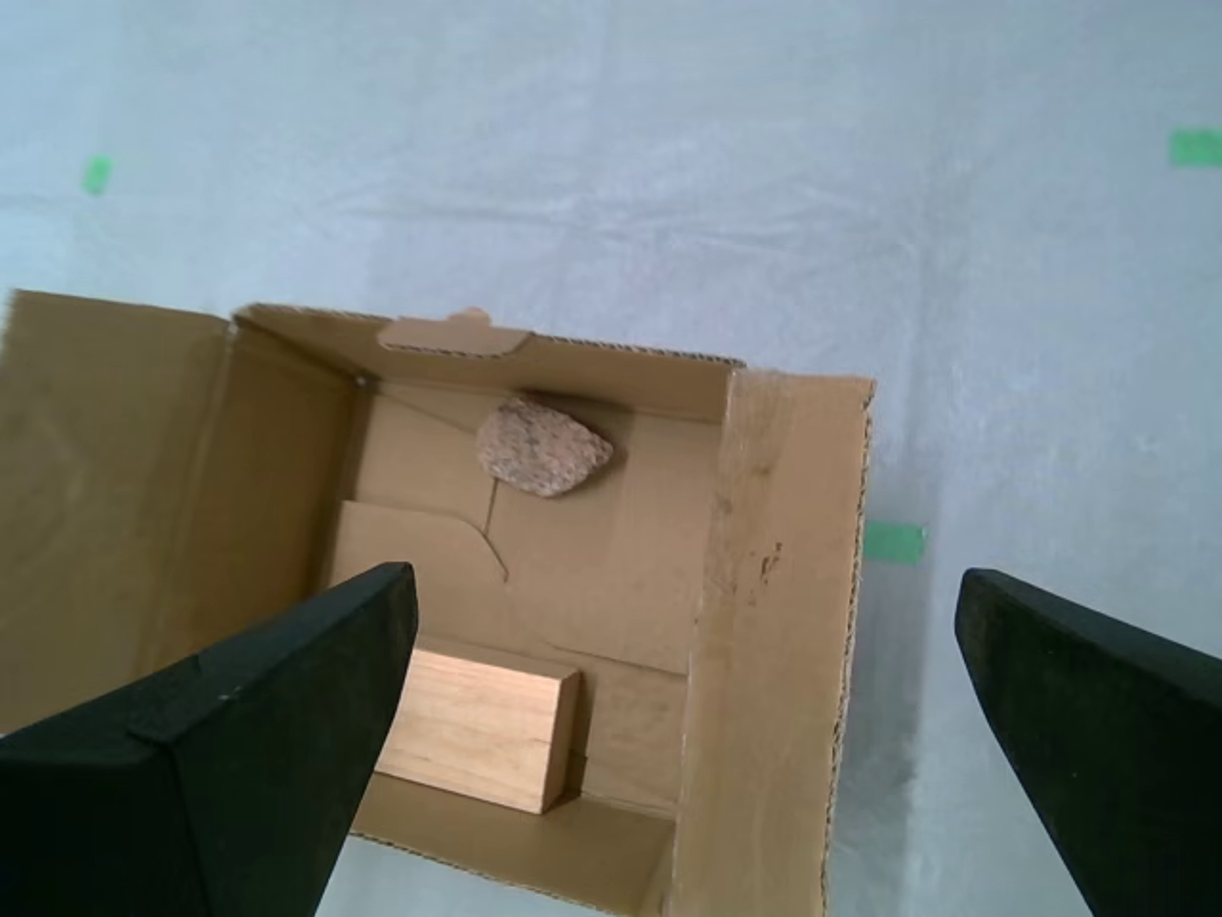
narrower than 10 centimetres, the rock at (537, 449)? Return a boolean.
True
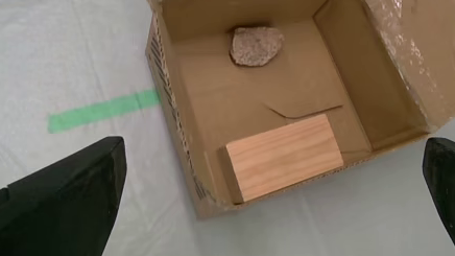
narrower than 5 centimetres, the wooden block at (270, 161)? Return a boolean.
False
